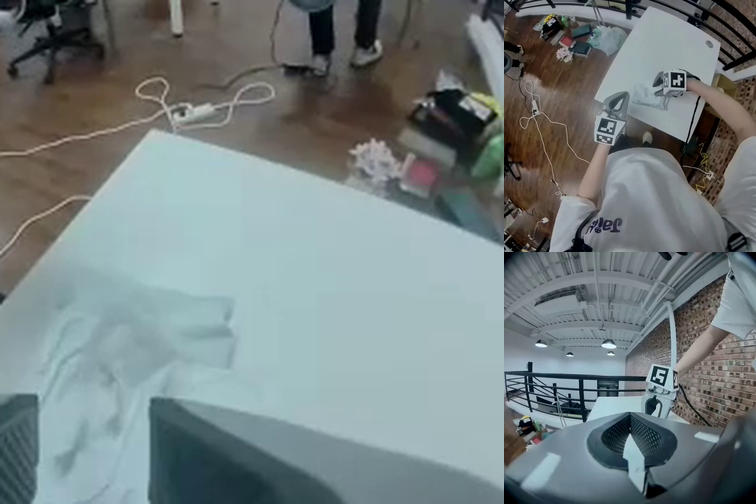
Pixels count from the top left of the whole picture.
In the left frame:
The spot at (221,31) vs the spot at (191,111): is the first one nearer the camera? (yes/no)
No
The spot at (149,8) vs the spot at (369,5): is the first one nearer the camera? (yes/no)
No
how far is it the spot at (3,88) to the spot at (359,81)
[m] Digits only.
2.21
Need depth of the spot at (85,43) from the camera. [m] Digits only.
1.92
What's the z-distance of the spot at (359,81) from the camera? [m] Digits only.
2.03
